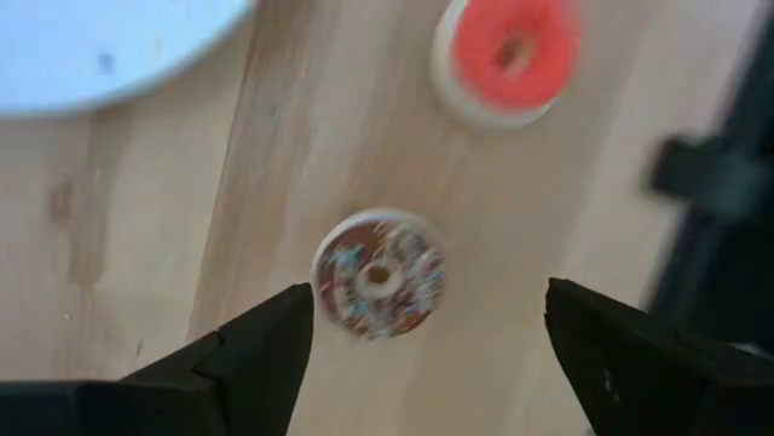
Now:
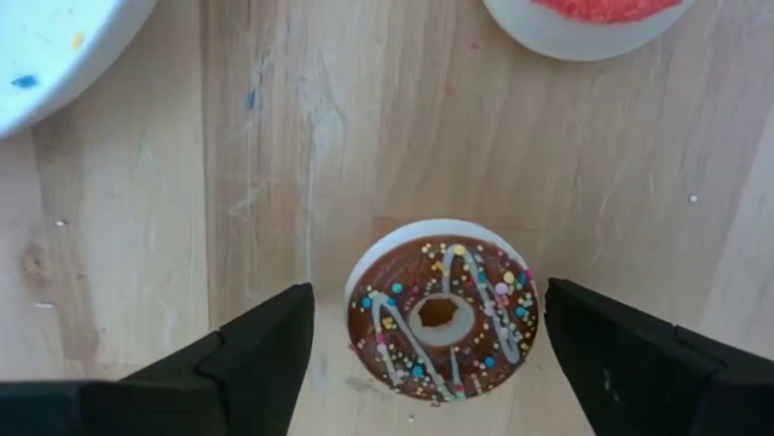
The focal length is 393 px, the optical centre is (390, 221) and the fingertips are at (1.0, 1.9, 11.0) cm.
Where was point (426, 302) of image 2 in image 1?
[371, 268]
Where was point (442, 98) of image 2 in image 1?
[403, 134]
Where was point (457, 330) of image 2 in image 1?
[389, 288]
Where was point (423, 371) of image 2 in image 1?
[365, 306]
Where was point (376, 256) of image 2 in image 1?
[343, 228]
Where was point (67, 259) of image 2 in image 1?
[94, 201]
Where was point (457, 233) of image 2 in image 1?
[401, 215]
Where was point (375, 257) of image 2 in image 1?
[342, 229]
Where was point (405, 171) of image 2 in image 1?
[371, 174]
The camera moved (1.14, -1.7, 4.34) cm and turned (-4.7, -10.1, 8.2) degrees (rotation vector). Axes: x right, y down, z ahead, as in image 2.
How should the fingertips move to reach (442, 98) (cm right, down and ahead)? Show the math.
Same point in image 1: (403, 134)
Lens distortion: small
With the camera's turn undone = (403, 134) rotated by (4.7, 10.1, -8.2) degrees = (459, 91)
Shift in x = 459 - 442 = 17 px
Pixels from centre = 459 - 390 = 69 px
Depth = (focal length * move right - pixels from centre * move ahead) / shift = (393 * 1.14 - 69 * 4.34) / 17 = (448.02 - 299.46) / 17 = 148.56 / 17 = 8.7 cm
Right of the camera = (x - centre x) * depth / focal length = (442 - 390) * 8.7 / 393 = 1.2 cm
Down from the camera = (y - centre y) * depth / focal length = (98 - 221) * 8.7 / 393 = -2.7 cm
Offset = (right, down, depth) - fingertips = (1.2, -2.7, 8.7) - (1.0, 1.9, 11.0) = (0.2, -4.6, -2.3) cm
If I closed now, would that point be between the fingertips? no
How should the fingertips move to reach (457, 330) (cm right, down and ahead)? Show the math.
Same point in image 1: (389, 288)
Lens distortion: small
With the camera's turn undone = (389, 288) rotated by (4.7, 10.1, -8.2) degrees = (466, 251)
Shift in y = 251 - 330 = -79 px
Pixels from centre = 251 - 221 = 30 px
Depth = (focal length * move down - pixels from centre * move ahead) / shift = (393 * (-1.7) - 30 * 4.34) / (-79) = (-668.1 - 130.2) / (-79) = -798.3 / (-79) = 10.1 cm
Right of the camera = (x - centre x) * depth / focal length = (457 - 390) * 10.1 / 393 = 1.7 cm
Down from the camera = (y - centre y) * depth / focal length = (330 - 221) * 10.1 / 393 = 2.8 cm
Offset = (right, down, depth) - fingertips = (1.7, 2.8, 10.1) - (1.0, 1.9, 11.0) = (0.7, 0.9, -0.9) cm
If I closed now, would that point be between the fingertips? yes
